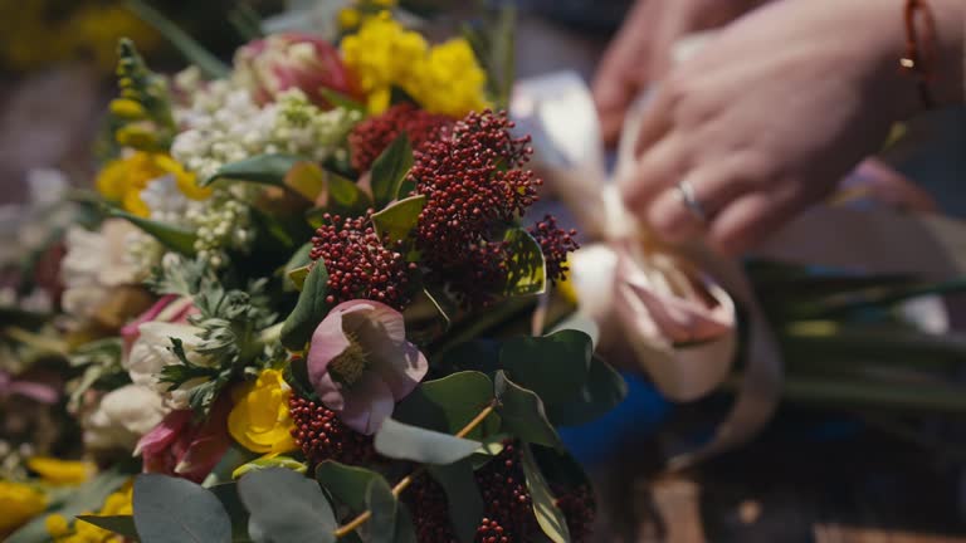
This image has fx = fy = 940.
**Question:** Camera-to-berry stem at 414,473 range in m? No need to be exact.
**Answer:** roughly 0.32 metres

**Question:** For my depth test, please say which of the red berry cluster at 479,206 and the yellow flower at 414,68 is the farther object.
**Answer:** the yellow flower

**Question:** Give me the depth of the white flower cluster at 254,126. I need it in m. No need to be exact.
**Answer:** roughly 0.39 metres

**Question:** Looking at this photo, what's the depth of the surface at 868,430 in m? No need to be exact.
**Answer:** roughly 0.55 metres

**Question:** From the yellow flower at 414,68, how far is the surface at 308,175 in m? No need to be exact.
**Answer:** roughly 0.08 metres

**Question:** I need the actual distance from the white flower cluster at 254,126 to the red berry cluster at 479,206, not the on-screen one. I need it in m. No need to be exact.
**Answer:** roughly 0.12 metres

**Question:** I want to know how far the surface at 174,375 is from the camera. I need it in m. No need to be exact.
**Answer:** roughly 0.33 metres

